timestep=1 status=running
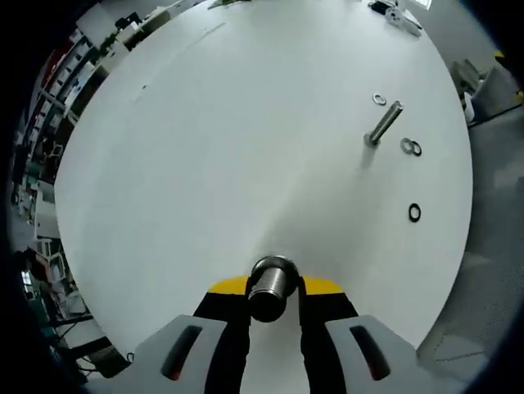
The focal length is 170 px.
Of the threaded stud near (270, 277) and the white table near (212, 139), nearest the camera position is the threaded stud.
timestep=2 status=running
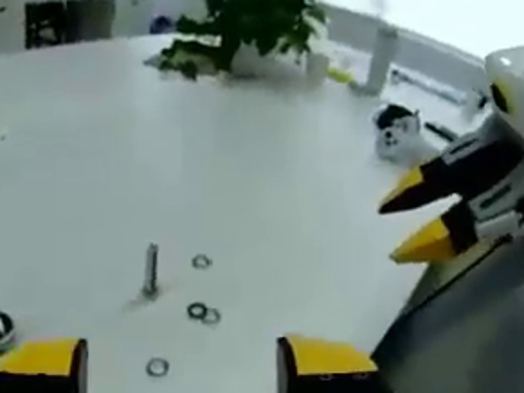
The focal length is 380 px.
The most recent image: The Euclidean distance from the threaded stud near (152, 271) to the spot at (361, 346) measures 215 mm.
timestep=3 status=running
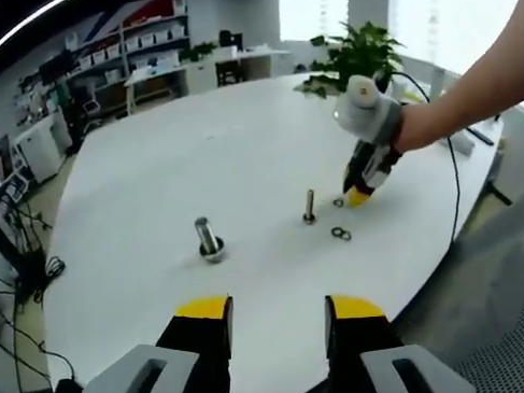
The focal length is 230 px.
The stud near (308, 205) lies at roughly 325 mm from the camera.
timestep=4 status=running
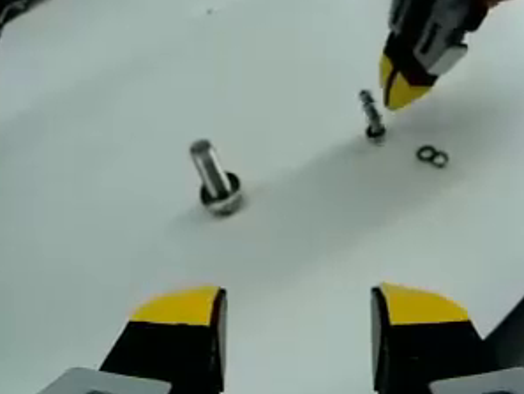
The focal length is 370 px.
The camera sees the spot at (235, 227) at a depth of 312 mm.
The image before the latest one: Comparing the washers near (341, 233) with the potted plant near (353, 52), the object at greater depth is the potted plant.
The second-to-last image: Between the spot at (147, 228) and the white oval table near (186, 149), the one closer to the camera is the spot at (147, 228).
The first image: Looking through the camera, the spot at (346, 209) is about 142 mm away.
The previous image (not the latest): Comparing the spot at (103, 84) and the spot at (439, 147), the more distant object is the spot at (103, 84).
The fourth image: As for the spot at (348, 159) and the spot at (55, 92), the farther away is the spot at (55, 92).
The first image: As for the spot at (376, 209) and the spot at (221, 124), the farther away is the spot at (221, 124).
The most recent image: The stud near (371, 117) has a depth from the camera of 326 mm.
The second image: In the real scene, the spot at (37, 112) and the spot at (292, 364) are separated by 704 mm, point to point.
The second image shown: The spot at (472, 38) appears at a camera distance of 2013 mm.
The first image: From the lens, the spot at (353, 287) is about 129 mm away.
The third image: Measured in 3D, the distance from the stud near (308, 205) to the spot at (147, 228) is 275 mm.
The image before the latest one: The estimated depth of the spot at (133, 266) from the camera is 303 mm.
